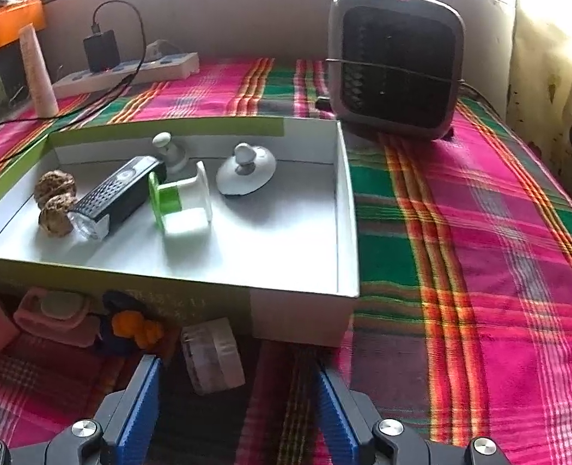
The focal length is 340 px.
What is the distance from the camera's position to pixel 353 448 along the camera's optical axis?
0.220ft

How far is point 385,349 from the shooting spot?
136 millimetres

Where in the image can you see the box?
[345,218]

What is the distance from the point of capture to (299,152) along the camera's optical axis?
23.4cm

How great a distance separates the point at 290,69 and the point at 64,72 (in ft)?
1.549

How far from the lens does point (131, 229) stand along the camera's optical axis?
18.4cm

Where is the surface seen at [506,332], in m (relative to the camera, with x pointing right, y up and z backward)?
(0.118, -0.046, -0.142)

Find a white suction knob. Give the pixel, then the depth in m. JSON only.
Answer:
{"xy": [245, 169], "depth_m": 0.196}

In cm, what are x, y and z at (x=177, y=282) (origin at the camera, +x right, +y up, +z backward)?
(-3.8, -1.7, -11.4)

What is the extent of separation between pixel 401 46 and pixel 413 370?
0.239 meters

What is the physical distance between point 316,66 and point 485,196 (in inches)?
13.64

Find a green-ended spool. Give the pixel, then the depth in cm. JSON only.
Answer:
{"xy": [174, 205], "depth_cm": 17.3}

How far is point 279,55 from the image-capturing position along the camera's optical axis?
0.536 metres

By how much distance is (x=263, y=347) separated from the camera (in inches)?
5.31

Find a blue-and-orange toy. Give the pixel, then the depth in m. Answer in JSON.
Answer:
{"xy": [127, 327], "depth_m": 0.118}

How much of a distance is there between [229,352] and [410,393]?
7.7cm

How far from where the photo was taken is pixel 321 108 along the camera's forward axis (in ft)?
1.088

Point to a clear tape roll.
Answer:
(212, 357)

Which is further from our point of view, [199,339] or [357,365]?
[357,365]

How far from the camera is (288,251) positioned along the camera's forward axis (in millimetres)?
174

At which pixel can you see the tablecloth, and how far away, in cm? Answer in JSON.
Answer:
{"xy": [509, 295], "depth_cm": 16.0}

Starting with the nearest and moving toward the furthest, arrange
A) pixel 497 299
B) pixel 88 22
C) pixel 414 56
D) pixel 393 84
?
pixel 497 299
pixel 414 56
pixel 393 84
pixel 88 22

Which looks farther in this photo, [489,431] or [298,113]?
[298,113]
